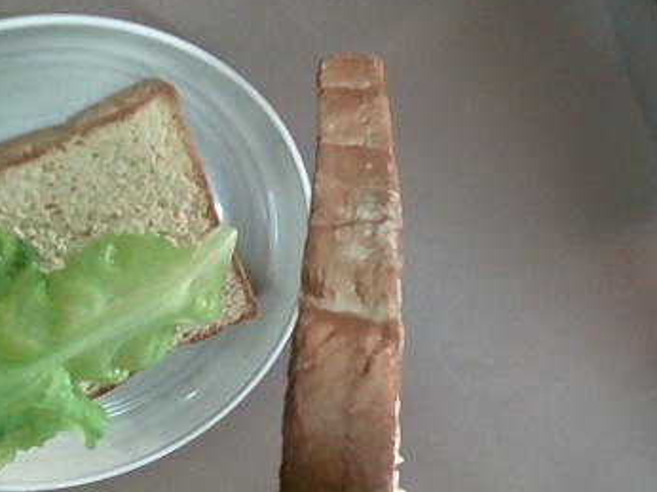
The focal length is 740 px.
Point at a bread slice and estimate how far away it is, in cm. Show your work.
Pixel: (342, 392)
Opposite edges: (292, 349), (401, 353)
Size in the image = sqrt((401 - 292)^2 + (353 - 349)^2) = 109 px
Real size: about 1.7 cm
Depth = focal length * real size / size in the image = 740 * 1.7 / 109 = 11.5 cm
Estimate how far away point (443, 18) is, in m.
0.374
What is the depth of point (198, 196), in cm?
31.2
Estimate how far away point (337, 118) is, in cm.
14.3
